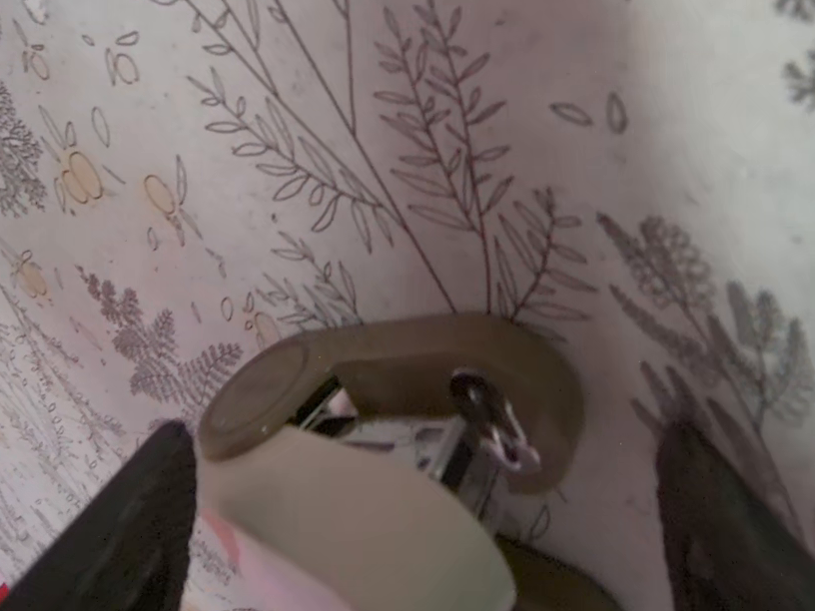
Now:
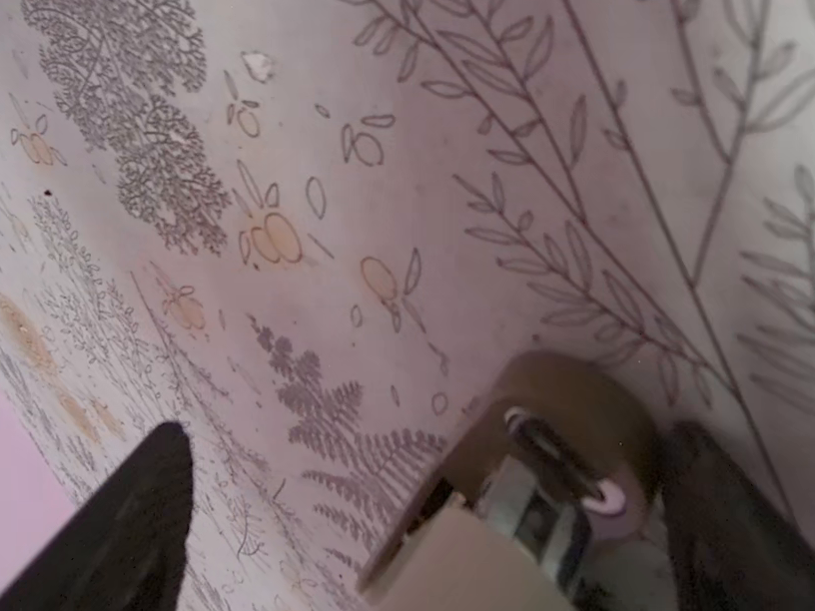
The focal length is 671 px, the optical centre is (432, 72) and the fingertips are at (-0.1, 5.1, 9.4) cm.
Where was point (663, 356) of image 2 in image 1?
[353, 206]
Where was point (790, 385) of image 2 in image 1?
[432, 206]
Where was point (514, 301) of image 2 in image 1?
[252, 185]
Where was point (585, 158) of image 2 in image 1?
[263, 36]
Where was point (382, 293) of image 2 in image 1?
[164, 208]
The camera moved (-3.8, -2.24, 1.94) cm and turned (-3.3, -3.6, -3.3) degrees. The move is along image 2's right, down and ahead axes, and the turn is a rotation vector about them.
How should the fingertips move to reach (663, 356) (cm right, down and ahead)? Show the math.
Same point in image 1: (353, 206)
Lens distortion: small
With the camera's turn undone = (353, 206) rotated by (3.3, 3.6, 3.3) degrees = (390, 162)
Shift in x = 390 - 663 = -273 px
Pixels from centre = 390 - 432 = -42 px
Depth = (focal length * move right - pixels from centre * move ahead) / shift = (671 * (-3.8) - (-42) * 1.94) / (-273) = (-2549.8 - (-81.48)) / (-273) = -2468.32 / (-273) = 9.0 cm
Right of the camera ~ 3.1 cm
Down from the camera ~ 3.6 cm
From the fingertips = (right, down, depth) - fingertips = (3.1, 3.6, 9.0) - (-0.1, 5.1, 9.4) = (3.2, -1.5, -0.4) cm
Between the fingers? maybe
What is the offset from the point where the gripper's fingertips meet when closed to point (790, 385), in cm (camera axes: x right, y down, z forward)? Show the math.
Same point in image 1: (432, 206)
Lens distortion: small
With the camera's turn undone = (432, 206) rotated by (3.3, 3.6, 3.3) degrees = (467, 167)
Shift in x = 467 - 790 = -323 px
Pixels from centre = 467 - 432 = 35 px
Depth = (focal length * move right - pixels from centre * move ahead) / shift = (671 * (-3.8) - 35 * 1.94) / (-323) = (-2549.8 - 67.9) / (-323) = -2617.7 / (-323) = 8.1 cm
Right of the camera ~ 4.4 cm
Down from the camera ~ 3.5 cm
From the fingertips = (right, down, depth) - fingertips = (4.4, 3.5, 8.1) - (-0.1, 5.1, 9.4) = (4.5, -1.6, -1.3) cm
Between the fingers? no
